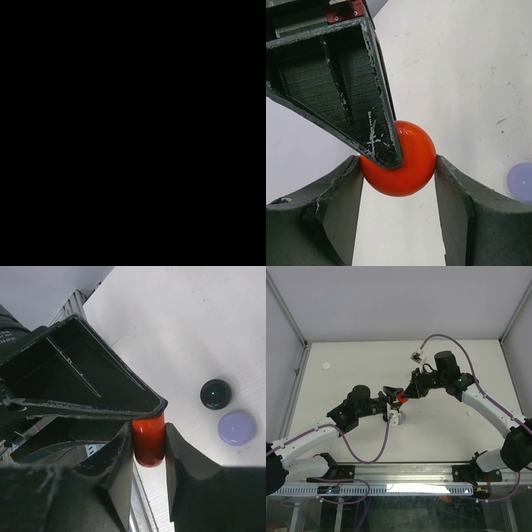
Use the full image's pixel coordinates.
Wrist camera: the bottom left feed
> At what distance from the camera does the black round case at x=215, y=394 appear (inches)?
12.9 inches
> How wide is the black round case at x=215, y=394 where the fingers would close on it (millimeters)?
46 millimeters
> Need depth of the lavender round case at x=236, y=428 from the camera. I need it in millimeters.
306 millimeters
